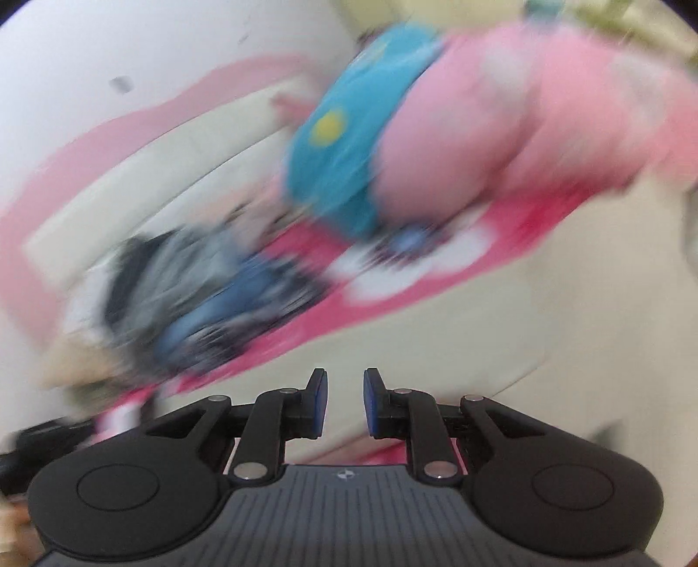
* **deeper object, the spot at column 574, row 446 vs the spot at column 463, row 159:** the spot at column 463, row 159
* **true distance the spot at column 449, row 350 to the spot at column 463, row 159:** 24.1 cm
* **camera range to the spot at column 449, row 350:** 26.6 cm
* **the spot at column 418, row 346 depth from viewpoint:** 28.0 cm
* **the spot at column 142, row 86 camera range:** 73.3 cm
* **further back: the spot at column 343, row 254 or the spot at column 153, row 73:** the spot at column 153, row 73
